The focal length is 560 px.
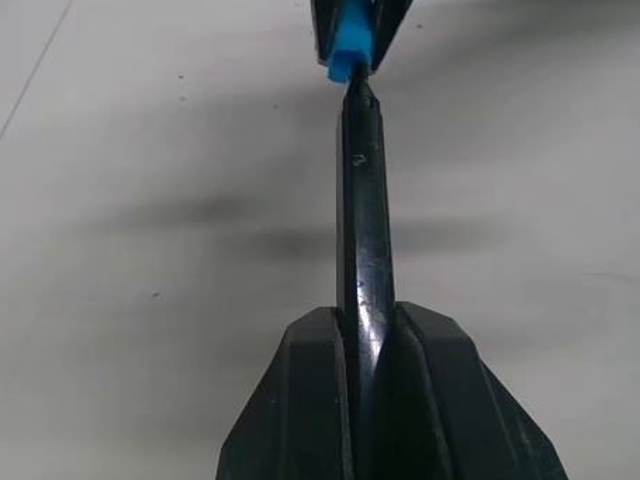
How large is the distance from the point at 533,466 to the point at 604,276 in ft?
0.434

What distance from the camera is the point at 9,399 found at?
19.1cm

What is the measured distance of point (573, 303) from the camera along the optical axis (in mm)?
171

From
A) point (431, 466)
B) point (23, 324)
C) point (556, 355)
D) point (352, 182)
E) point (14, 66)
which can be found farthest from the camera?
point (14, 66)

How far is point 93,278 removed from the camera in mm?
216

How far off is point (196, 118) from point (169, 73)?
0.149ft

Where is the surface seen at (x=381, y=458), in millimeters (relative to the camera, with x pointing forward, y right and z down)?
(77, 9, 31)

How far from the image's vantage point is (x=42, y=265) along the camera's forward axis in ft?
0.747

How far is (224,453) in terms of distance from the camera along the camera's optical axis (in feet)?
0.208

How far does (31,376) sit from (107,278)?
4.5cm

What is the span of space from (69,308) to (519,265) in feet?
0.540

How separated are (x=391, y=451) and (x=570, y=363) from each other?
0.103 m

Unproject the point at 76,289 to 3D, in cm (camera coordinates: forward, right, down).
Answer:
(21.5, -9.5, 1.9)

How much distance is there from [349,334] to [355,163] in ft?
0.125

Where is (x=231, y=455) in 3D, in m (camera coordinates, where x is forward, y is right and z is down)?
(0.063, -0.010, 0.025)

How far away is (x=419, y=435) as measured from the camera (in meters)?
0.067

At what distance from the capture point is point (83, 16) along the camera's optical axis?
353mm

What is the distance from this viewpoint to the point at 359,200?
0.353 ft

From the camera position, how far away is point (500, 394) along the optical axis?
6.9 centimetres

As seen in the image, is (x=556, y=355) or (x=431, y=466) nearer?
(x=431, y=466)

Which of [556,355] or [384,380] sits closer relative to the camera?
[384,380]

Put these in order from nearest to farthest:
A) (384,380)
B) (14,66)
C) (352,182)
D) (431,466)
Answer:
(431,466) < (384,380) < (352,182) < (14,66)
